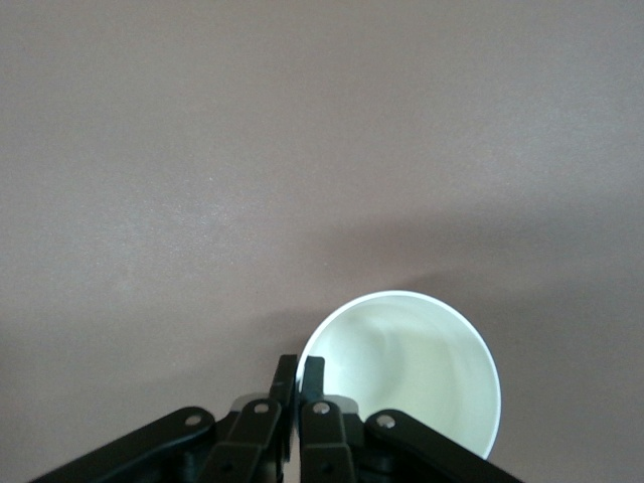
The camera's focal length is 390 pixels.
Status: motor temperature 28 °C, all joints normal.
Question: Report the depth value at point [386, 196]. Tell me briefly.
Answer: 224 mm, roughly.

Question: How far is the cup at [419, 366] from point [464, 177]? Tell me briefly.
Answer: The distance is about 109 mm.

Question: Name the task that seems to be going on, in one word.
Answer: Grasping

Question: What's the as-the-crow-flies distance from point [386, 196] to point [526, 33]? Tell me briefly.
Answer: Close to 122 mm.

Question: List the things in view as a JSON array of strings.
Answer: ["white cup", "black gripper", "grey surface"]

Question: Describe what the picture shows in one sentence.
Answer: A black gripper is at the rim of a round white container on a plain grey surface.

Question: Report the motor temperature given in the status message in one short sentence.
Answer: The motor temperature is 28 °C.

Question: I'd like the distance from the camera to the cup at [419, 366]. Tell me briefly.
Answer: 205 mm or so.

